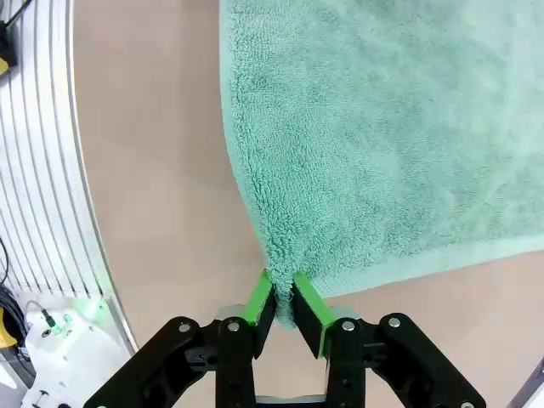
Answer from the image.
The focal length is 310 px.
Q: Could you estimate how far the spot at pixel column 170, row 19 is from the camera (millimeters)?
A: about 166 millimeters
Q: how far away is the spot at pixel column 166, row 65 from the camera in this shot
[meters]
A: about 0.179 meters
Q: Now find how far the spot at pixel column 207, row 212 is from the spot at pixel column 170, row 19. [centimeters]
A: about 13.8 centimeters
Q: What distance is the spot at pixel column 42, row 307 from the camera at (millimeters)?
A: about 413 millimeters
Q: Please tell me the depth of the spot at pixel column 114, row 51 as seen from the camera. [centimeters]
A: about 17.3 centimeters
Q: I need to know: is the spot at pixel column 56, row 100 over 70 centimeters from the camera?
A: no
